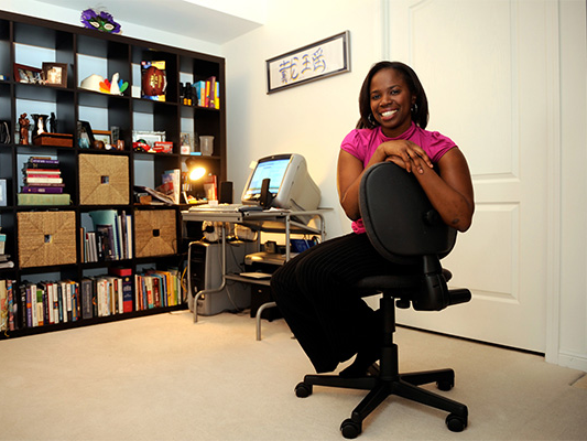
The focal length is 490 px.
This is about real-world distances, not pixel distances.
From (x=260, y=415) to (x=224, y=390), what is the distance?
0.27 meters

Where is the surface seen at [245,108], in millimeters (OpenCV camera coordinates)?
(-388, -895, 3883)

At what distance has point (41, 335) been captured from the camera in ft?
8.99

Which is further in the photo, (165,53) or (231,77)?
(231,77)

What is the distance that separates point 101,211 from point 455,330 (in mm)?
2257

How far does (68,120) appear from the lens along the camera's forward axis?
301 centimetres

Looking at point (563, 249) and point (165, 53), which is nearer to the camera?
point (563, 249)

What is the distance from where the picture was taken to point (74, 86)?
2.94 m

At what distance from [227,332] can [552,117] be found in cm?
195

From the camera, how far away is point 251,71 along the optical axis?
382 cm

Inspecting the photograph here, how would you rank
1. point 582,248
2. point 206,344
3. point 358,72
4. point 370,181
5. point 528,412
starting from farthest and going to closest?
point 358,72 → point 206,344 → point 582,248 → point 528,412 → point 370,181

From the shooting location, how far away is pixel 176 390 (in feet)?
6.10

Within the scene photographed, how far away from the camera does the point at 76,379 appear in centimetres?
200

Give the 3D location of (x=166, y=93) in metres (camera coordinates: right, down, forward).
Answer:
(-0.91, -0.92, 3.49)

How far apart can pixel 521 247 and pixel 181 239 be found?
2.17m

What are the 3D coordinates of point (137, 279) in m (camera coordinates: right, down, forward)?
(-1.03, 0.39, 3.19)

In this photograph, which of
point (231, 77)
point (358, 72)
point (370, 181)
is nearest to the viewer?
point (370, 181)

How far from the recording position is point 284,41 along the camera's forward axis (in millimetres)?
3531

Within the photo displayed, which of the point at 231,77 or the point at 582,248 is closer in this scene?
the point at 582,248

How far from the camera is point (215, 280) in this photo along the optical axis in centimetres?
316

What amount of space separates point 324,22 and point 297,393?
2438mm

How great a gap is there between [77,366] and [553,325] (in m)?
2.12

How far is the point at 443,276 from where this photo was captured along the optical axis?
4.87 feet
